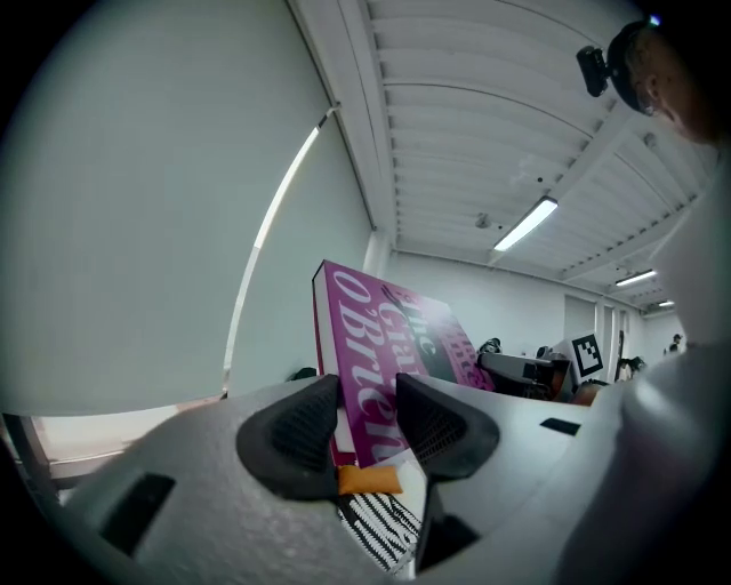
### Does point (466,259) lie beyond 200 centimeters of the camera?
yes

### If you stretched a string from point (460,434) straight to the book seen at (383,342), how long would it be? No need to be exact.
8 centimeters

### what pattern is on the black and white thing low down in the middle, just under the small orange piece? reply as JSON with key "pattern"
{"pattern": "stripes"}

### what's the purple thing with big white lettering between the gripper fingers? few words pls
a book

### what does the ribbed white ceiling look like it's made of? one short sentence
It looks like painted metal panels.

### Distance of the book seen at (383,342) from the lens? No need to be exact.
12 centimeters

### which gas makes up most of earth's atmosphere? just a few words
nitrogen

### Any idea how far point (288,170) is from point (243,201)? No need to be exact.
32 centimeters

